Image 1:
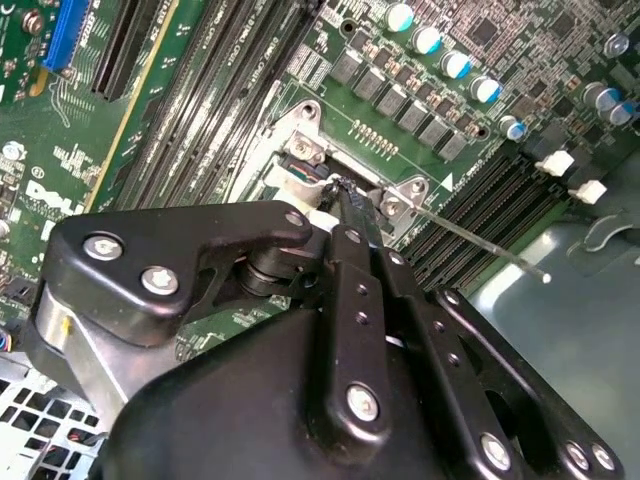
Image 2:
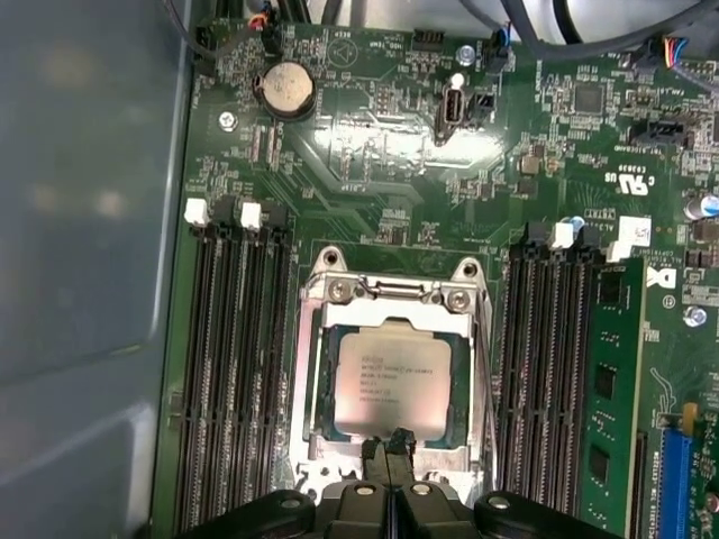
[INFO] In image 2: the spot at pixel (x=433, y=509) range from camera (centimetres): 9.7
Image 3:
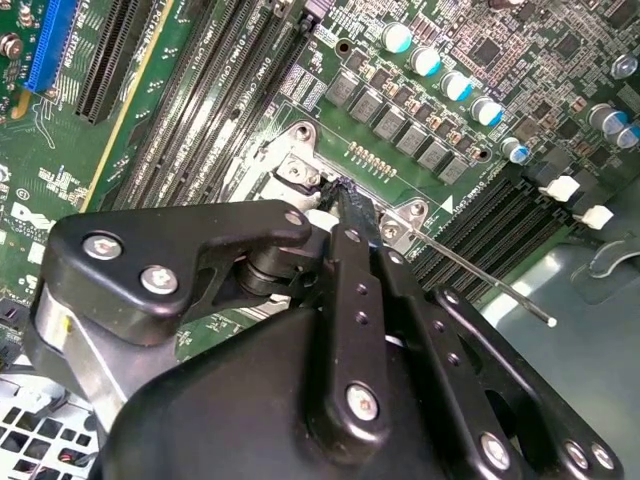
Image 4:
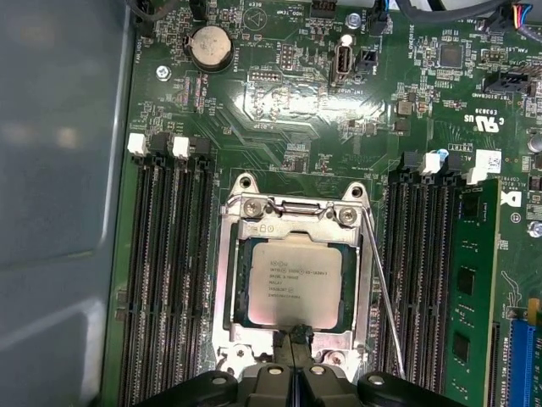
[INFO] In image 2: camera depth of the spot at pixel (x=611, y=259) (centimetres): 16.2
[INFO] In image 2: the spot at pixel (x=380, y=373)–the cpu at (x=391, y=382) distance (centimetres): 0.5
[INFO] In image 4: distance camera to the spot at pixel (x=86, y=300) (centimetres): 15.2
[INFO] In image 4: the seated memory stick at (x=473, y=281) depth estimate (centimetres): 14.7
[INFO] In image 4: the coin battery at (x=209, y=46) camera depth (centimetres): 16.6
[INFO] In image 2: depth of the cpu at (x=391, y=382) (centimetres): 17.0
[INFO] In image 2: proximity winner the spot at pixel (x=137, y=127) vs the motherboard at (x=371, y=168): spot at pixel (x=137, y=127)
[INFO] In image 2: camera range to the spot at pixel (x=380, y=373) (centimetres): 17.0
